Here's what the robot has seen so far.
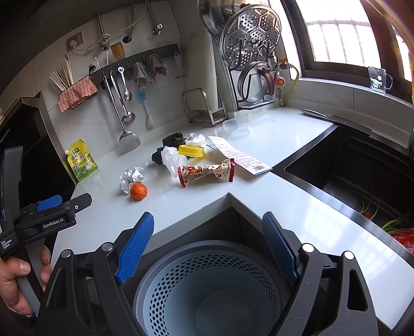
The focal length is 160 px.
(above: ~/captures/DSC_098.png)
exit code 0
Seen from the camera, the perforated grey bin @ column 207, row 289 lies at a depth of 36.7 cm.
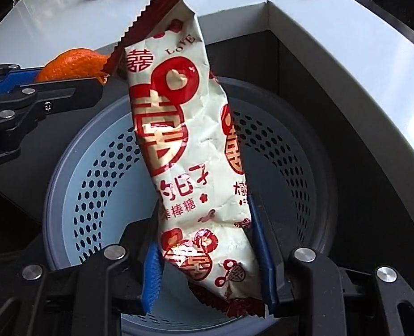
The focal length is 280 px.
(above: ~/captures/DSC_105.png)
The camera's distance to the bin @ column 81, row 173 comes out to 28.0 cm.
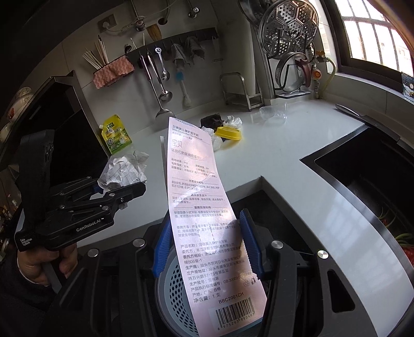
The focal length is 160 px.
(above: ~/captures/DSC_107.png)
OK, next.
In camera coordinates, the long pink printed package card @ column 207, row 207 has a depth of 12.2 cm.
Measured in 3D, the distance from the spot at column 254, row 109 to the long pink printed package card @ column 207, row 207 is 60.6 cm.
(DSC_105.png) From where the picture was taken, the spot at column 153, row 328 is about 17.6 cm away.
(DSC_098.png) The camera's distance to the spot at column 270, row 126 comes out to 49.5 cm.
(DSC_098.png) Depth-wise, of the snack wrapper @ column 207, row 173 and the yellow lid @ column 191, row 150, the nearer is the snack wrapper.
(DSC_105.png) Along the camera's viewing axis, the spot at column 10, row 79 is 12.4 cm out.
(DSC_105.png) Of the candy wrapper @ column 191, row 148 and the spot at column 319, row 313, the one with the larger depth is the candy wrapper @ column 191, row 148.
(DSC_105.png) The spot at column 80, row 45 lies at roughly 25.2 cm from the camera.
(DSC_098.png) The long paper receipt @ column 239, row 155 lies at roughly 35.8 cm from the camera.
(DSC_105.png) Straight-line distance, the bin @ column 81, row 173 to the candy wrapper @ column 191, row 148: 23.4 cm.
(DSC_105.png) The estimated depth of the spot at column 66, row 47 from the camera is 25.8 cm.
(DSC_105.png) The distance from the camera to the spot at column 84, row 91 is 13.8 cm.
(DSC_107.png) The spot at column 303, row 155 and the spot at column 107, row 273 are 37.2 cm apart.
